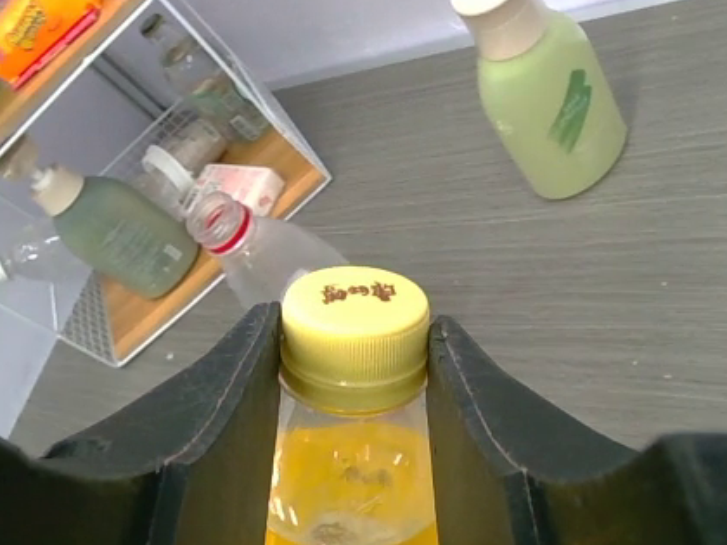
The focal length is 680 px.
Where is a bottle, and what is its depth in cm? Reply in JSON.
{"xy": [546, 96], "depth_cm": 43.4}
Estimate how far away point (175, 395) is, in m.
0.10
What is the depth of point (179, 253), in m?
0.69
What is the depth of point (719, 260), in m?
0.43
